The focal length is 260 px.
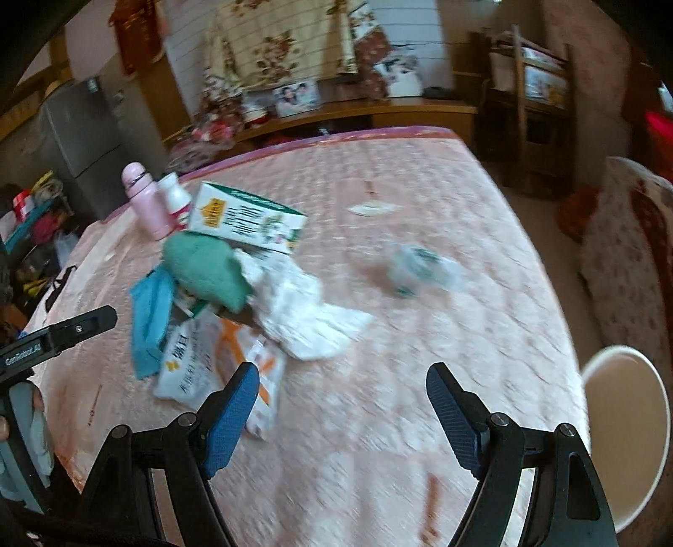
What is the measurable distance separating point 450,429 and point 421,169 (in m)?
0.397

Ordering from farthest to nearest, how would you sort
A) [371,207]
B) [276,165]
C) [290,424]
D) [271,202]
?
[276,165]
[371,207]
[271,202]
[290,424]

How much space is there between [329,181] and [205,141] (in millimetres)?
1286

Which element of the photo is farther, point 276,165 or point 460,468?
point 276,165

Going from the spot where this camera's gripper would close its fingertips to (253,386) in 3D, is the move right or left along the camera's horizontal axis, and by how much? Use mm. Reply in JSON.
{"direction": "left", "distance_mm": 37}

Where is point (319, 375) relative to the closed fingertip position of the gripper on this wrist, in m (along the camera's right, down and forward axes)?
(-0.016, 0.020, 0.057)

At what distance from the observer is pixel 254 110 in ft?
3.746

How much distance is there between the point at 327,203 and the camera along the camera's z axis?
341mm

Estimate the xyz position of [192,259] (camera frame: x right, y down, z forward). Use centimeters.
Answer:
(-12.8, -3.5, 20.1)

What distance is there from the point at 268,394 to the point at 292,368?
0.032 m

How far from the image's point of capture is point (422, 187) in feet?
1.082

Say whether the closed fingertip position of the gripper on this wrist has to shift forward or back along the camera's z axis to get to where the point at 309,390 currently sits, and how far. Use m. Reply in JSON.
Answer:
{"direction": "forward", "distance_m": 0.051}

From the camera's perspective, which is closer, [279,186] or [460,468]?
[460,468]

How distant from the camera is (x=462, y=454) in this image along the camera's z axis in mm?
67

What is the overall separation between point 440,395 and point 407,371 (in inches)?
3.34

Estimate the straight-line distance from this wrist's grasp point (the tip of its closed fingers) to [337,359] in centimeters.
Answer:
6.4

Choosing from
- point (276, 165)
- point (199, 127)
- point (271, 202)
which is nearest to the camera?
point (271, 202)

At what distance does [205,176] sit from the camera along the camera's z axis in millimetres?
601

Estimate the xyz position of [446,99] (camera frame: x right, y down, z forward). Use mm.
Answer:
(583, -1084, 1016)

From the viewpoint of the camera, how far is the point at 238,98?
1079 millimetres

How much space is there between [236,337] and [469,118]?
139.5 centimetres

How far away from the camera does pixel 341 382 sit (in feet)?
0.590

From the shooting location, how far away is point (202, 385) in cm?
17.9

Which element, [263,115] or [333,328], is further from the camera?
[263,115]

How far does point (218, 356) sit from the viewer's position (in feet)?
0.584

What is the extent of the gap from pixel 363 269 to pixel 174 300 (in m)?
0.201

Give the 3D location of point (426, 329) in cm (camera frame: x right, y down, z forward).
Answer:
(6.8, 2.4, 19.4)
